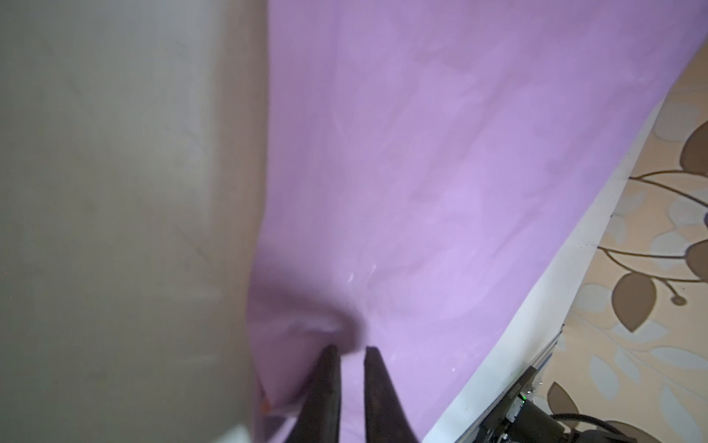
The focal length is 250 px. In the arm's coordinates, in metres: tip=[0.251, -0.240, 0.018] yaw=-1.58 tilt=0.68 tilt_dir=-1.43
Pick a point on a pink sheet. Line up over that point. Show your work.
Pink sheet: at (458, 117)
Spot straight below the gripper: (347, 359)
Gap right in the picture ≈ 0.028 m
Gap up in the picture ≈ 0.082 m
Picture right, in the arm's axes = (cos(yaw), sin(yaw)) = (cos(-1.58), sin(-1.58)) = (-0.009, -1.000)
Picture up, in the arm's axes = (-sin(yaw), cos(yaw)) = (1.000, -0.009)
Move = gap right * picture right + gap up * picture up = 0.028 * (-0.009, -1.000) + 0.082 * (1.000, -0.009) = (0.082, -0.029) m
Goal = tip + move = (0.251, -0.240) + (0.082, -0.029) = (0.333, -0.269) m
Distance to move = sqrt(0.082^2 + (-0.029)^2) = 0.087 m
Already lined up (within 0.02 m)? 0.087 >= 0.02, so no
